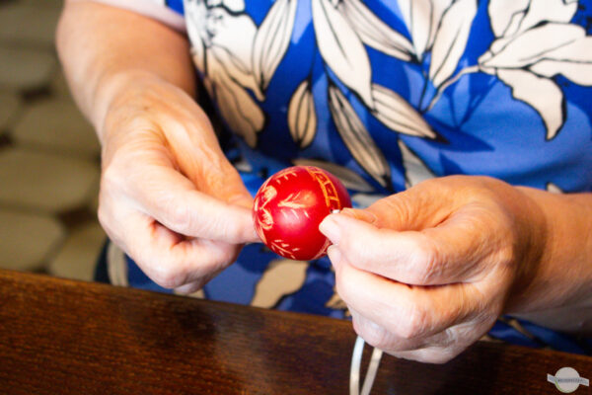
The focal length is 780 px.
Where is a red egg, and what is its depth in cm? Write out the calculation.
Position in the image: (297, 210)
Edges: (272, 250), (323, 170)
Span in the image = √((323 - 272)² + (250 - 170)²) = 95 px
Real span ≈ 4.5 cm
Depth = focal length × real span / span in the image = 780 × 4.5 / 95 = 36.9 cm
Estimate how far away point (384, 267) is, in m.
0.32
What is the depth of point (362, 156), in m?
0.47
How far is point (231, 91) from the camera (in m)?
0.48
